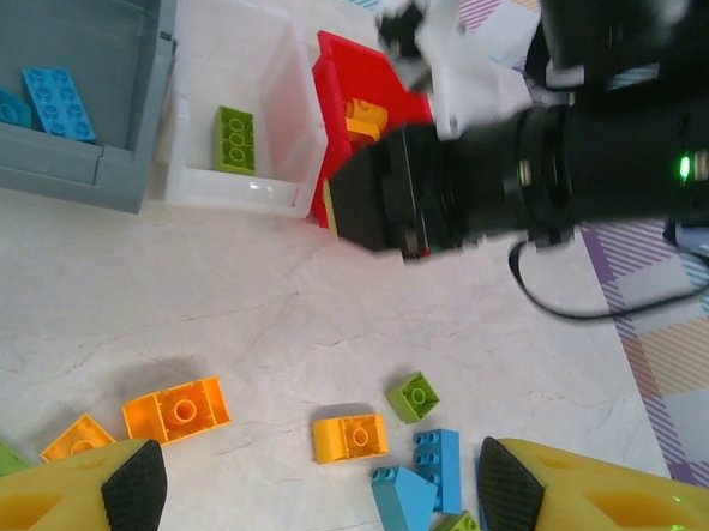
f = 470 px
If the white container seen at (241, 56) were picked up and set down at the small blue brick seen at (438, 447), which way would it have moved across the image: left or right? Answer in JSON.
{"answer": "right"}
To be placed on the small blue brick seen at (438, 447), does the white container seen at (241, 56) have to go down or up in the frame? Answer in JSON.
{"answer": "down"}
